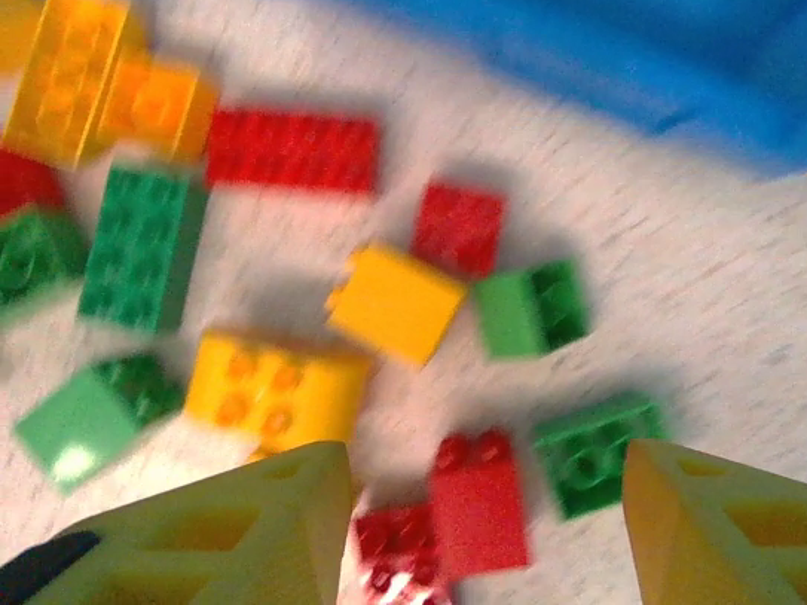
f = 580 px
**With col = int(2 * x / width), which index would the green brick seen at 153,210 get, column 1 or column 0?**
column 0

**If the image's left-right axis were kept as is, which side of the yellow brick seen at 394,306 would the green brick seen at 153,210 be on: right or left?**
left

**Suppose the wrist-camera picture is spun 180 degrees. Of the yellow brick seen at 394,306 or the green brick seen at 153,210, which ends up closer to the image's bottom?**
the green brick

